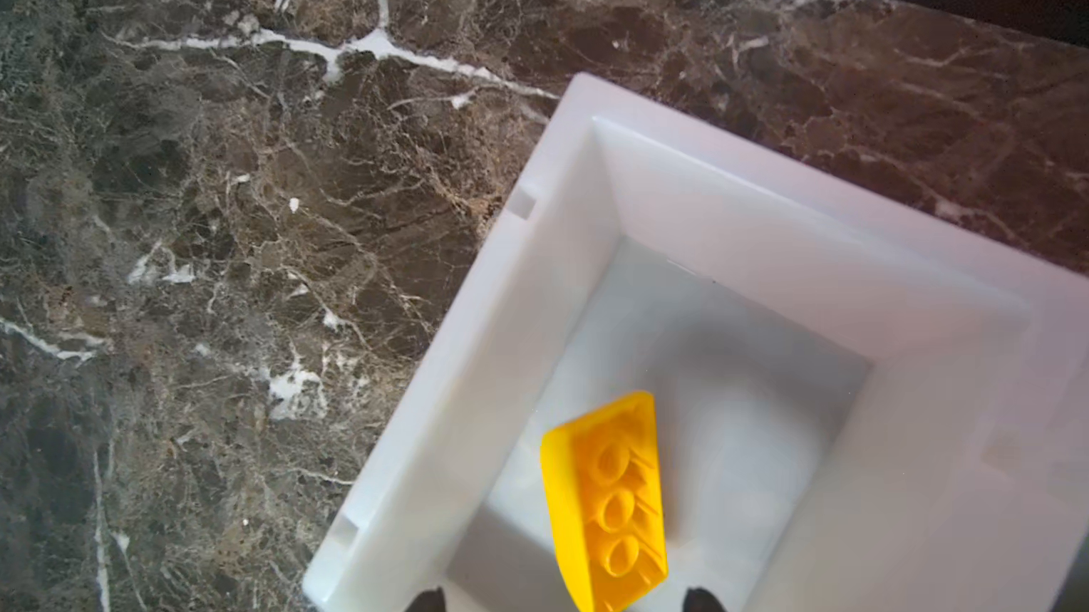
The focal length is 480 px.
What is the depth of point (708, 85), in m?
0.20
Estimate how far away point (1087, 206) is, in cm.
15.8
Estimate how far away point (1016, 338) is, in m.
0.09
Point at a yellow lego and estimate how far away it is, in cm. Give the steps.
Position in the image: (608, 505)
Endpoints: (550, 516), (662, 507)
Size in the image = √((662 − 550)² + (516 − 507)²) = 112 px
Real size ≈ 3.6 cm
Distance = focal length × real size ÷ size in the image = 480 × 3.6 ÷ 112 = 15.4 cm
